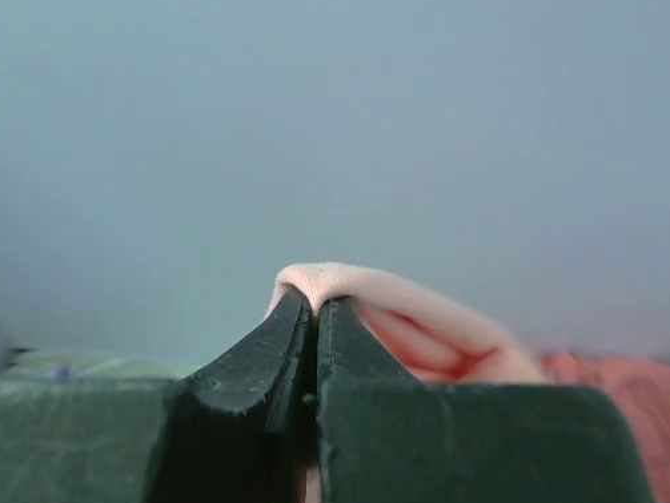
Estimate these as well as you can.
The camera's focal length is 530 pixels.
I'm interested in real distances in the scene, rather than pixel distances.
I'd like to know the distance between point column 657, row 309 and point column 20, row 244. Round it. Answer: about 87cm
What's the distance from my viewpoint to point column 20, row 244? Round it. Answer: about 78cm
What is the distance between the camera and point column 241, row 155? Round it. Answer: about 59cm
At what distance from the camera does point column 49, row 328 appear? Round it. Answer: about 92cm
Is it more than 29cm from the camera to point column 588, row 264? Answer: yes
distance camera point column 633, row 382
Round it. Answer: about 65cm
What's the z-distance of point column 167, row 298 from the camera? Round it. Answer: about 79cm
